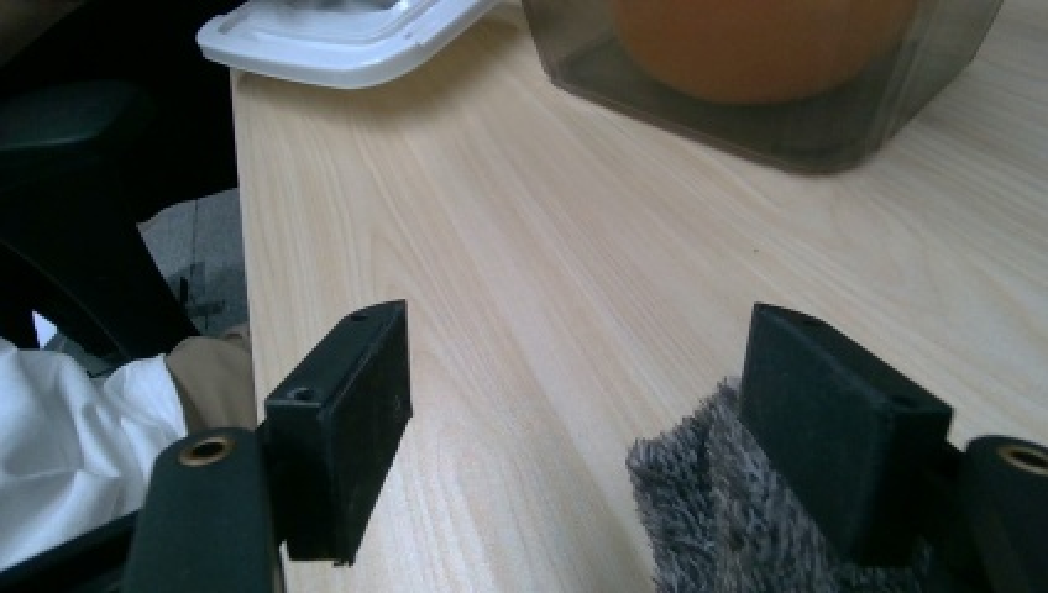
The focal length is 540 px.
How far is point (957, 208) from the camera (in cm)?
20.2
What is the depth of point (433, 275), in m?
0.24
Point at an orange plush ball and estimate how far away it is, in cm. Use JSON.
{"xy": [752, 53], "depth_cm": 20.9}
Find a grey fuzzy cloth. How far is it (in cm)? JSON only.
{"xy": [732, 532], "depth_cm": 10.4}
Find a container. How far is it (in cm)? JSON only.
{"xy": [792, 80], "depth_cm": 20.7}
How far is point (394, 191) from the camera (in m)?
0.29
